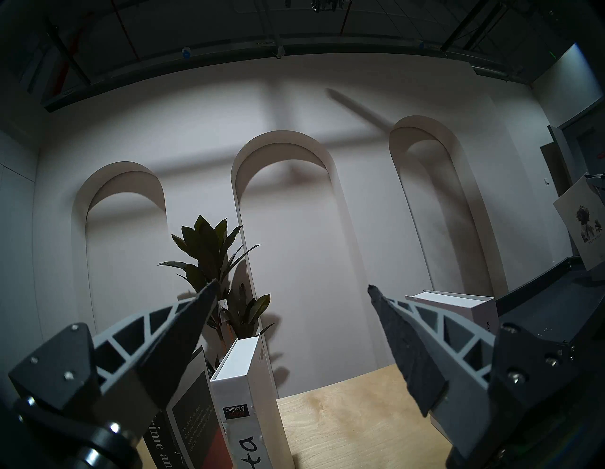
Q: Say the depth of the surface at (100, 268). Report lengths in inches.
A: Maybe 62.9 inches.
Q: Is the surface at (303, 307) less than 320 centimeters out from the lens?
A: Yes.
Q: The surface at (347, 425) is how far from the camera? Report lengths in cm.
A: About 44.4 centimeters.
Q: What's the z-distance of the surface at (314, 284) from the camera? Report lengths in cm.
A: Estimated at 174.9 centimeters.
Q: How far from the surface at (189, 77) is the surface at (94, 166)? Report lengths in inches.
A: 42.3 inches
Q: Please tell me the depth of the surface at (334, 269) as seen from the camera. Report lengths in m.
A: The camera is 1.780 meters from the surface at (334, 269).
